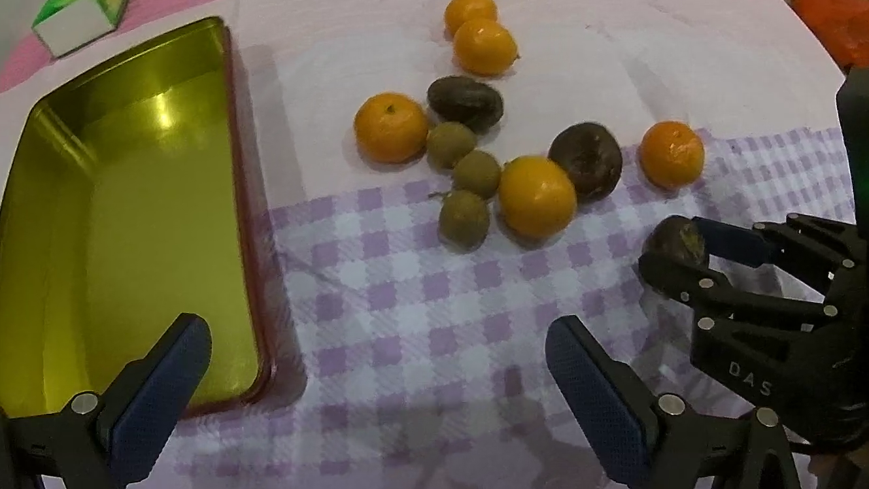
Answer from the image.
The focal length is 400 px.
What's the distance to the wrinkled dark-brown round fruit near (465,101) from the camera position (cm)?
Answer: Its depth is about 20.1 centimeters.
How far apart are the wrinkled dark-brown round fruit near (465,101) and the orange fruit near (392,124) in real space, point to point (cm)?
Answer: Straight line: 4.0 centimeters.
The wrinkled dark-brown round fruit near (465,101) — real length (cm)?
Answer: It's about 4.2 centimeters long.
